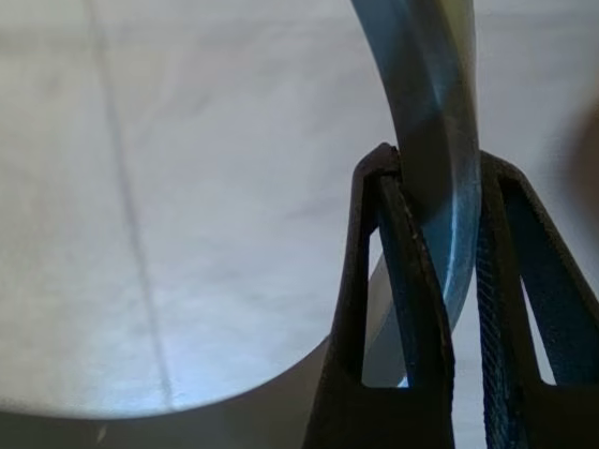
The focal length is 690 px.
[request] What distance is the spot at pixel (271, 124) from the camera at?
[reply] 31.7 cm
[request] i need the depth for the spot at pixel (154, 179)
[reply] 32.6 cm
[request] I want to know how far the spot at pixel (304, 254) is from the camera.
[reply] 37.2 cm
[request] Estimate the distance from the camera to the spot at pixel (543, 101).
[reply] 33.1 cm
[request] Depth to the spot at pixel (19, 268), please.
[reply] 34.7 cm
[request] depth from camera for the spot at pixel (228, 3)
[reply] 27.8 cm
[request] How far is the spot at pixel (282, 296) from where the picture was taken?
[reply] 39.0 cm
